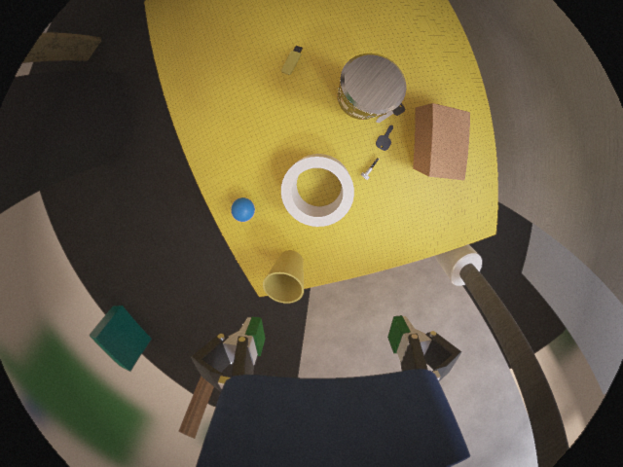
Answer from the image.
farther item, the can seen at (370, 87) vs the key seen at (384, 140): The key.
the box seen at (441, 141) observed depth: 9.1 inches.
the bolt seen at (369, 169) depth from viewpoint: 12.4 inches.
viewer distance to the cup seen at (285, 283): 15.5 inches.
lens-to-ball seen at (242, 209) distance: 13.1 inches.
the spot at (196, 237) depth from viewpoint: 49.3 inches.
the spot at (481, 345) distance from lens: 15.3 inches.
